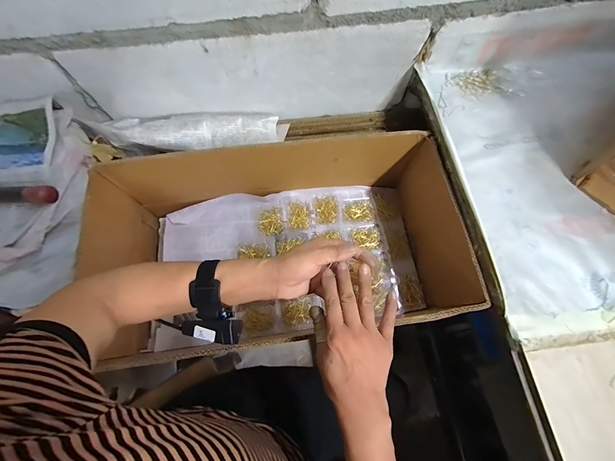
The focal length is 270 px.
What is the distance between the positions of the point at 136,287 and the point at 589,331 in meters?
0.594

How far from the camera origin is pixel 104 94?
1.594 feet

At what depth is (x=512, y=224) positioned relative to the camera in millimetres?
421

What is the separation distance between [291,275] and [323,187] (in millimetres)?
369

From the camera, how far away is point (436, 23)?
444 mm

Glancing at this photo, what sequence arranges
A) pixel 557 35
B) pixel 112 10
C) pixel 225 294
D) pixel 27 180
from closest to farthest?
pixel 225 294
pixel 112 10
pixel 27 180
pixel 557 35

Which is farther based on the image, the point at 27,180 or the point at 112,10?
the point at 27,180

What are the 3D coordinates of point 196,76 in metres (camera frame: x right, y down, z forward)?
(-0.196, -0.271, 0.480)

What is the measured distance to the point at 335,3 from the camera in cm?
39.9

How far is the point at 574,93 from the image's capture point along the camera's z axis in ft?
1.692

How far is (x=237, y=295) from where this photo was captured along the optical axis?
0.335m

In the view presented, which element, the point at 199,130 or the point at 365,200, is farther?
the point at 365,200

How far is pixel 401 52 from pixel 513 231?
1.176 ft

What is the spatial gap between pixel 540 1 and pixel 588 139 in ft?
0.806

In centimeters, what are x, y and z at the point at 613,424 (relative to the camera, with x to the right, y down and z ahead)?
(38.3, 24.3, 34.1)

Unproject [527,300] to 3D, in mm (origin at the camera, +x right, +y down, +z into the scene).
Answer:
(311, 99, 385)

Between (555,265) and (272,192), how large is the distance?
52.1 centimetres

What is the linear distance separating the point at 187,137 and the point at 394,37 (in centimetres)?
40.4

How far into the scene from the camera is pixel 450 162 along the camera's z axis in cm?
46.7

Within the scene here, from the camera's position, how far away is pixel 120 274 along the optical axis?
31.1cm

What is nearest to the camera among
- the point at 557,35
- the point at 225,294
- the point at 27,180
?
the point at 225,294

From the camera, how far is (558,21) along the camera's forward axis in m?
0.466

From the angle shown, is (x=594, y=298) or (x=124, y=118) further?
(x=124, y=118)
